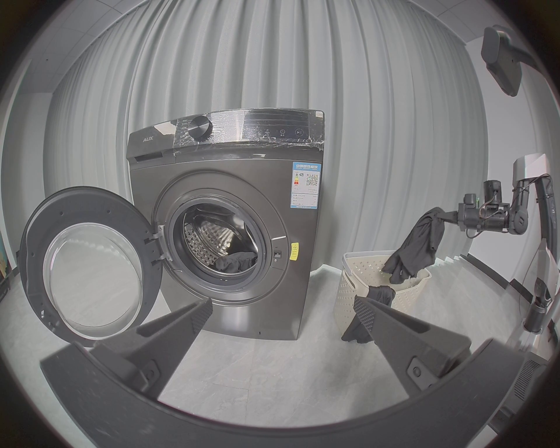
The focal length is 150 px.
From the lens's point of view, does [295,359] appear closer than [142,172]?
No

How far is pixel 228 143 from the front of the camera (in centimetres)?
32.5

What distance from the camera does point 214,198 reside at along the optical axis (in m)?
0.386

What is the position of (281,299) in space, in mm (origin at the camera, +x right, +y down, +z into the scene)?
(5, 258, 482)

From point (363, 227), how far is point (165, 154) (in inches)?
45.63

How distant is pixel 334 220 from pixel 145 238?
1.034 meters

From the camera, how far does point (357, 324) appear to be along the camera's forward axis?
459 mm

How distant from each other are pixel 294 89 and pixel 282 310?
108.0 centimetres

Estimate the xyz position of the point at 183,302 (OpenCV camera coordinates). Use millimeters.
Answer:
(-402, 329, 522)

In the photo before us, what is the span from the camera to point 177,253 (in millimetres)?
452

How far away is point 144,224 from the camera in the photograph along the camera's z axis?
0.360 m

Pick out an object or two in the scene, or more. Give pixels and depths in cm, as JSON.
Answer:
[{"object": "dark cloth", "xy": [233, 262], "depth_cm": 63.4}]

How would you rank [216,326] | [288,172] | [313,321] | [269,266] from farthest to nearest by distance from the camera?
[313,321] → [216,326] → [269,266] → [288,172]

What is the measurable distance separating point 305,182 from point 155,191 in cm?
44.0

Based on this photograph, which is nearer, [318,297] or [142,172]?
[142,172]

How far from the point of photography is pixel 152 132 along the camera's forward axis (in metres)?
0.318

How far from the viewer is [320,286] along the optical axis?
0.945 meters

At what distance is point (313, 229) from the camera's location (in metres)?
0.396
